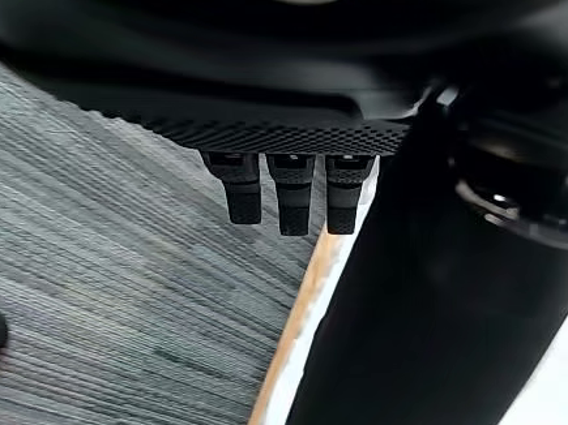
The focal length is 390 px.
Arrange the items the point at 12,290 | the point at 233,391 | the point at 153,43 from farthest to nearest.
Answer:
1. the point at 233,391
2. the point at 12,290
3. the point at 153,43

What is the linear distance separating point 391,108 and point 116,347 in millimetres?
626

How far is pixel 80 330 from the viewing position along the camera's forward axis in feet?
1.870

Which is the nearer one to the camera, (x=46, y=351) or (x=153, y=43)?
(x=153, y=43)

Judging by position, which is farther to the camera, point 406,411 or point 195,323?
point 195,323

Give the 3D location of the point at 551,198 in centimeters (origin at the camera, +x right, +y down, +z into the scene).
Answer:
(3.5, -0.2, 4.9)

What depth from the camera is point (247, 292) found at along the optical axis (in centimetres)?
71.4

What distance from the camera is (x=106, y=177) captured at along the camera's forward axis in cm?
60.2

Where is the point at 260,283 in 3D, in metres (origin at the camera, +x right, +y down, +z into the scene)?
(-0.042, 0.131, 0.730)

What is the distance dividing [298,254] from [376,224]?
73.3cm

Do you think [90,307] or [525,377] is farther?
[90,307]

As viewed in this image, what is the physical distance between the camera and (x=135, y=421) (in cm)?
59.5

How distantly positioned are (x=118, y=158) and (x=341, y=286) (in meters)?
0.611

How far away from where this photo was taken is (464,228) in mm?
50

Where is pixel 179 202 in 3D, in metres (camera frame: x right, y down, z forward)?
(-0.165, -0.015, 0.657)

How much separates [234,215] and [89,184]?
47.6 centimetres

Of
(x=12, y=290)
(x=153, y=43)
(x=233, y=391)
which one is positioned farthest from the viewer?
(x=233, y=391)

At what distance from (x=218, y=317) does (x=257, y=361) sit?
0.385ft

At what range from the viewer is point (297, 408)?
0.064 meters

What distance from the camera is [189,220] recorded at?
66.5 centimetres

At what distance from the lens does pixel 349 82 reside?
0.054 meters

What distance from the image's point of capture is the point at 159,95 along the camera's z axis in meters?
0.060

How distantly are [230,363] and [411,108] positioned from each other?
2.267ft
